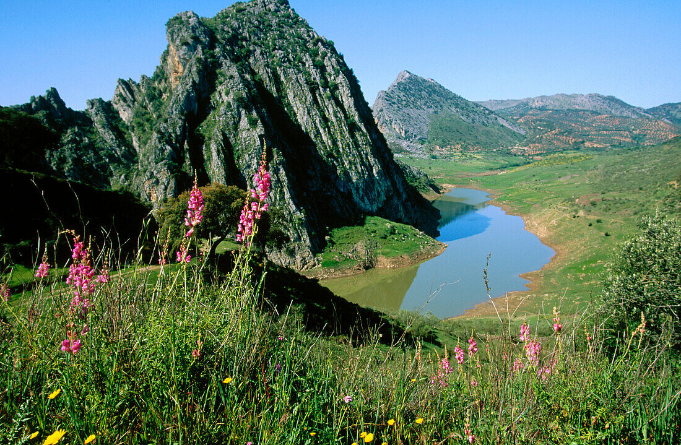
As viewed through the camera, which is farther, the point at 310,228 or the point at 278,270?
the point at 310,228

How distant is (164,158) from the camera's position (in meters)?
43.0

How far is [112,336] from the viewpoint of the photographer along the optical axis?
257 centimetres

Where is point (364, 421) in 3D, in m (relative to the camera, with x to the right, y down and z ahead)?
(0.19, 1.55, 2.61)

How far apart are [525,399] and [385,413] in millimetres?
1070

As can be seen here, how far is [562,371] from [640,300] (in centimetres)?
1515

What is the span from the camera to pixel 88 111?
2172 inches

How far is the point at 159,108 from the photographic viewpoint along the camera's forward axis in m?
54.4

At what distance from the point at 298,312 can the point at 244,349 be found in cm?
1095

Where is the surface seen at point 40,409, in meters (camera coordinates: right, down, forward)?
(-1.78, 1.11, 1.99)

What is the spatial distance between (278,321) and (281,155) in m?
46.1

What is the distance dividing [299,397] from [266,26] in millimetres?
76983

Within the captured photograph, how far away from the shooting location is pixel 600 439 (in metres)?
2.24

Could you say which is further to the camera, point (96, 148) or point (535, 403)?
point (96, 148)

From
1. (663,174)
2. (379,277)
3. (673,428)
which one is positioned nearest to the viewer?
(673,428)

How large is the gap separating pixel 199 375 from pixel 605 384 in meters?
3.24

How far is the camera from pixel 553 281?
35406 millimetres

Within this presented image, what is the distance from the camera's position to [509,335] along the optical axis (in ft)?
9.47

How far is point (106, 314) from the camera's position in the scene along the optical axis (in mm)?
2719

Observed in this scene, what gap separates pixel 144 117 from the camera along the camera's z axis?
54844mm

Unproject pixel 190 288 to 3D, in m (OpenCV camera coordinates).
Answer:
(-1.74, 0.76, 3.89)

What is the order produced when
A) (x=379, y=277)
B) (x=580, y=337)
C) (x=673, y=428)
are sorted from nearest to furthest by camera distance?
(x=673, y=428) → (x=580, y=337) → (x=379, y=277)

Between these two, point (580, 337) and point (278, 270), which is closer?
point (580, 337)
